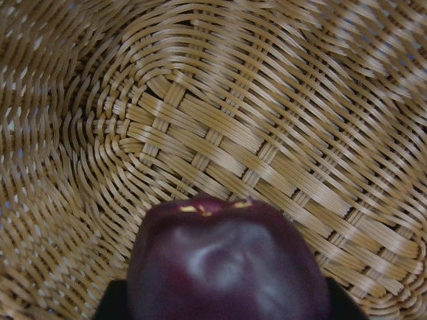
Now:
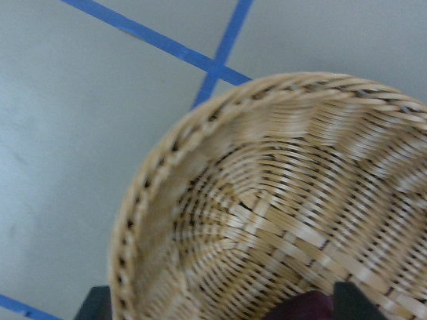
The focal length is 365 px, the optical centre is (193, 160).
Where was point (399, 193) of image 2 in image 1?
[363, 79]
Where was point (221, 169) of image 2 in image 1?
[120, 41]
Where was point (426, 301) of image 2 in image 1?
[399, 227]
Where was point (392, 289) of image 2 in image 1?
[353, 209]
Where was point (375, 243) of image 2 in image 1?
[330, 146]
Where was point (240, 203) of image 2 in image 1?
[147, 89]
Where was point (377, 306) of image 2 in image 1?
[335, 233]
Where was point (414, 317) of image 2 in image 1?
[383, 248]
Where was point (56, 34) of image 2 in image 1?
out of view
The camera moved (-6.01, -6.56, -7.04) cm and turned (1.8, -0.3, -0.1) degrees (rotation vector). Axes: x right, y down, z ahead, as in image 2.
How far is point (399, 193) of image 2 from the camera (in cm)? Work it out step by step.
Match in image 1: (363, 79)
Lens distortion: small
Without the rotation = (363, 79) rotated by (-1.8, 0.3, 0.1) degrees = (364, 91)
Disparity in y = 91 − 193 = -102 px
Pixels from centre = 91 − 160 = -69 px
Depth = (focal length × move down − pixels from centre × move ahead) / disparity = (365 × (-6.56) − (-69) × (-7.04)) / (-102) = (-2394.4 − 485.76) / (-102) = -2880.16 / (-102) = 28.2 cm
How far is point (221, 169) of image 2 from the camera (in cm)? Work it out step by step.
Match in image 1: (120, 41)
Lens distortion: small
Without the rotation = (120, 41) rotated by (-1.8, 0.3, 0.1) degrees = (123, 54)
Disparity in y = 54 − 169 = -115 px
Pixels from centre = 54 − 160 = -106 px
Depth = (focal length × move down − pixels from centre × move ahead) / disparity = (365 × (-6.56) − (-106) × (-7.04)) / (-115) = (-2394.4 − 746.24) / (-115) = -3140.64 / (-115) = 27.3 cm
